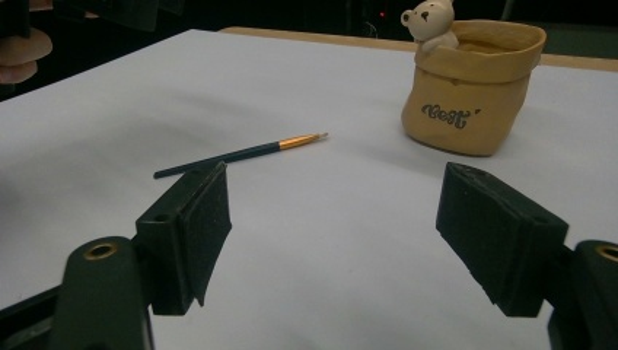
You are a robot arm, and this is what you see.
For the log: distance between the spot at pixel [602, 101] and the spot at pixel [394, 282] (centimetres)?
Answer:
26.5 cm
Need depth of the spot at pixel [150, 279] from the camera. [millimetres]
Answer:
71 mm
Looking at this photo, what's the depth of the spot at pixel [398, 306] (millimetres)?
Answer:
155 mm
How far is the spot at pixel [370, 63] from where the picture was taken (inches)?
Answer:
15.8 in
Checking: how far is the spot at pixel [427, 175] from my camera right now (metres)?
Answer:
0.225 m
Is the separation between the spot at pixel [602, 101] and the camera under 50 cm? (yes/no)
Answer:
yes
